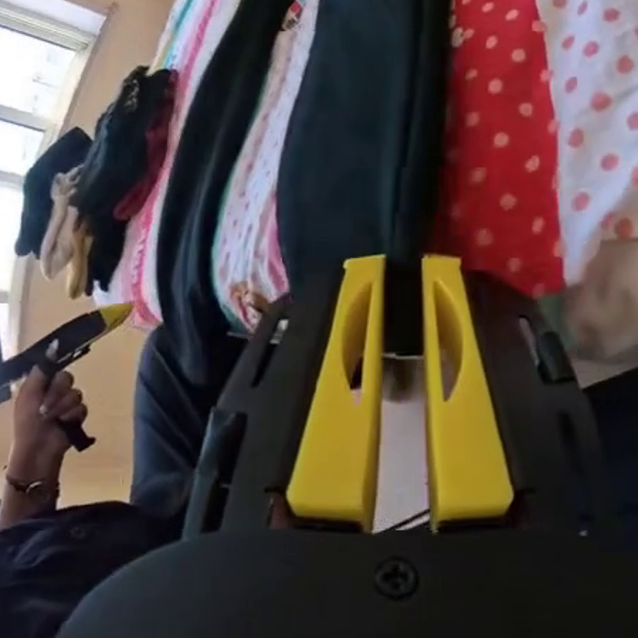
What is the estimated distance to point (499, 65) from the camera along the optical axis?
6.14 inches

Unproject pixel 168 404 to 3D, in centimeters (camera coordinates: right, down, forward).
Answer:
(-21.0, 11.9, 53.7)

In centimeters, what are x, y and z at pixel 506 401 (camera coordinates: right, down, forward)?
(3.6, 1.7, 7.2)

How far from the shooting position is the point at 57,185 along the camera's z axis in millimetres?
833

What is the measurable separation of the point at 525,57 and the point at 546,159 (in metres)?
0.058

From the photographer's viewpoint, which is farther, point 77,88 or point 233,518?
point 77,88

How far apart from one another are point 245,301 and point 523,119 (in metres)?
0.258

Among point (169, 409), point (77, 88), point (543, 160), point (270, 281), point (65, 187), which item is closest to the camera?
point (543, 160)

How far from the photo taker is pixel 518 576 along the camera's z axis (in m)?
0.044

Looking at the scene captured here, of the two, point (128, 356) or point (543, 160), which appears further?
point (128, 356)

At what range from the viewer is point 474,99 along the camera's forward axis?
16.6 centimetres

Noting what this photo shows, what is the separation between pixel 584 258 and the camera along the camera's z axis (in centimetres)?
12.2

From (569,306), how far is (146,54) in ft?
6.714

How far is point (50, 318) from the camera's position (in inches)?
57.99

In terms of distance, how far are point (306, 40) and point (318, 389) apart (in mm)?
384

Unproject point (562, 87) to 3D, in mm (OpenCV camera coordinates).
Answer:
(103, -101, 133)

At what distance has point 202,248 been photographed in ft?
1.308

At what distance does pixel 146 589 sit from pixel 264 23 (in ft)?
1.679

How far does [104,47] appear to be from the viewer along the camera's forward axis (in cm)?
142.9

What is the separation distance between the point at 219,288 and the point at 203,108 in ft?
0.703

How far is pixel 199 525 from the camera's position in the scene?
0.213 feet

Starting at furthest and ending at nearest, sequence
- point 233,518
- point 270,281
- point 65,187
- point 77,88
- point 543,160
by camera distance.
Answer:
point 77,88 > point 65,187 > point 270,281 > point 543,160 > point 233,518

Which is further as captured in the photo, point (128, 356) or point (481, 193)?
point (128, 356)
